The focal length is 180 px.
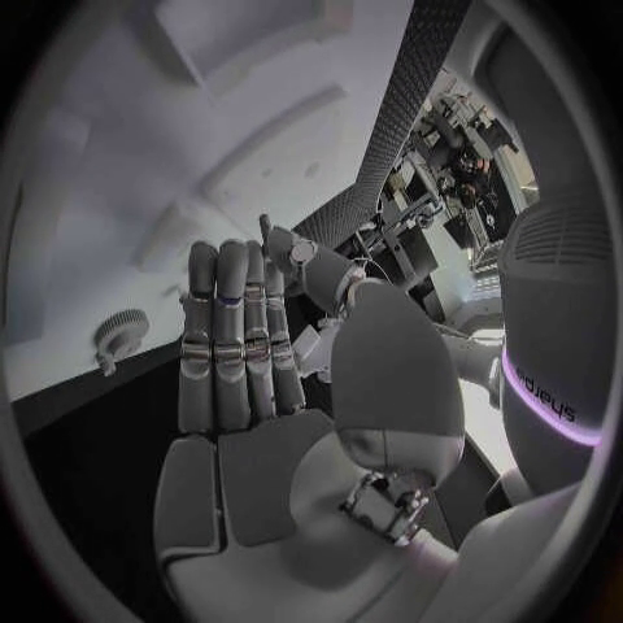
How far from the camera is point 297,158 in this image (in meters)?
0.123

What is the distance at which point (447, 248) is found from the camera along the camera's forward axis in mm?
2447

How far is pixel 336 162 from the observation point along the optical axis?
0.162 metres

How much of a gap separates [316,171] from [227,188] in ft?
0.304

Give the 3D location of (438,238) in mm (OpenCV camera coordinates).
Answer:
(2288, -1014, 2440)

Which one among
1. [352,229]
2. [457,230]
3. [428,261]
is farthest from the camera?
[457,230]

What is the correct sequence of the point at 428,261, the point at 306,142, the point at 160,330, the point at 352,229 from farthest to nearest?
1. the point at 428,261
2. the point at 352,229
3. the point at 160,330
4. the point at 306,142

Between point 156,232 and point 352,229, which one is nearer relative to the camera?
point 156,232

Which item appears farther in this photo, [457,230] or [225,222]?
[457,230]

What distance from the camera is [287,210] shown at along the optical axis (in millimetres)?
191

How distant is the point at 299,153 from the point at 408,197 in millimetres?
1565

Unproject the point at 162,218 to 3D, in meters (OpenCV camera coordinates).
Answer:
(-0.093, -0.048, 0.084)

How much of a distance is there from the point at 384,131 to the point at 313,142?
11.9 cm

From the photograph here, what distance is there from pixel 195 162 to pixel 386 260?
1.283 meters

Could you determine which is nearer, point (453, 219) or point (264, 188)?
point (264, 188)

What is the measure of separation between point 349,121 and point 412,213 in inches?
50.13

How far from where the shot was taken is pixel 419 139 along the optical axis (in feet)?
4.850

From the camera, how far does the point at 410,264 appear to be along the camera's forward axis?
3.489ft

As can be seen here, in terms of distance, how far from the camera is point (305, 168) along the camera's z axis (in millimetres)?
140

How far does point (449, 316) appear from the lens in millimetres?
3058

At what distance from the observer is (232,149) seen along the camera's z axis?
0.082 metres

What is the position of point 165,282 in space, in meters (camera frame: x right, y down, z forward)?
(-0.136, -0.022, 0.134)

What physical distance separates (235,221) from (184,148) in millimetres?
82
